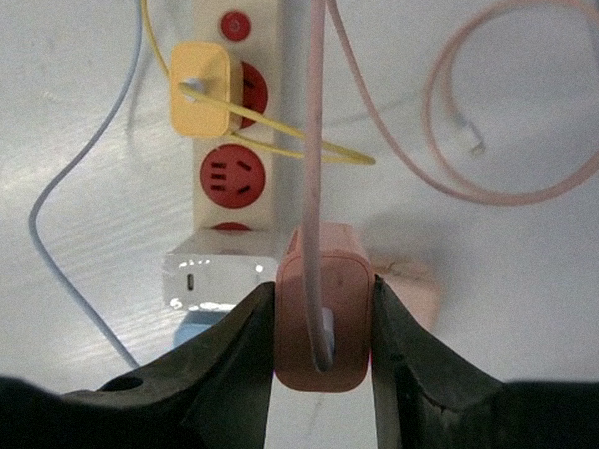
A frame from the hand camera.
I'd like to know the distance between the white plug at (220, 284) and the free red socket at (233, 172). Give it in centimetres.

Close to 7.4 centimetres.

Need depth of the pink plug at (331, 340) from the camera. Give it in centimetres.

About 9.7 centimetres from the camera.

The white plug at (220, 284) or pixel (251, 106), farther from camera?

Pixel (251, 106) lies farther out.

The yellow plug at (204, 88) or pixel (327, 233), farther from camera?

The yellow plug at (204, 88) is further.

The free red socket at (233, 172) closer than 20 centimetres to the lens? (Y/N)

N.

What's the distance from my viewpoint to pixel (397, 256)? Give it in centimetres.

I'd estimate 31.8 centimetres.

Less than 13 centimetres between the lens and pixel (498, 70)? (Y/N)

N.

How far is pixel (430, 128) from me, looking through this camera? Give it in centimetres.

Its depth is about 29.9 centimetres.

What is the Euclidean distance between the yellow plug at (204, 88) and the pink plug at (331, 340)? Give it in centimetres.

Best guess: 16.5 centimetres.

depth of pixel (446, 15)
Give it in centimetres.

Pixel (446, 15) sits about 28.5 centimetres away.

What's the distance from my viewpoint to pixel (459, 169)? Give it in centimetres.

It's roughly 30.4 centimetres from the lens.

